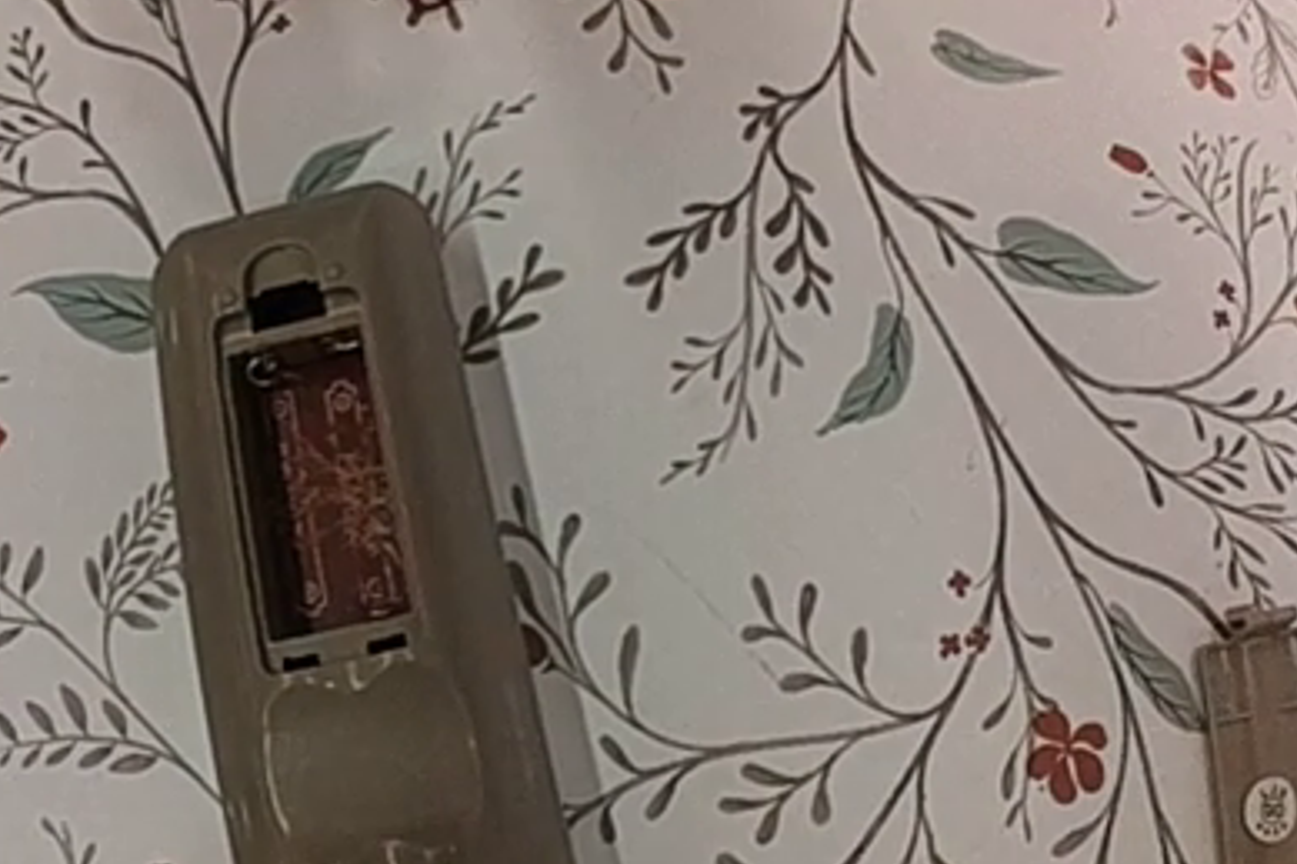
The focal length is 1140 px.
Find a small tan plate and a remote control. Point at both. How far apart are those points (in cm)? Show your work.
Small tan plate: at (1265, 778), depth ≈ 16.6 cm
Remote control: at (375, 628), depth ≈ 15.7 cm
Difference across the image ≈ 14.8 cm
Depth difference = 16.6 - 15.7 = 0.9 cm
Distance = sqrt(difference across the image^2 + depth difference^2) = sqrt(14.8^2 + 0.9^2) = 14.8 cm
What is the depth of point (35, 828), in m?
0.167
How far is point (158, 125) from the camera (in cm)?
20.6
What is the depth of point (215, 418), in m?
0.165
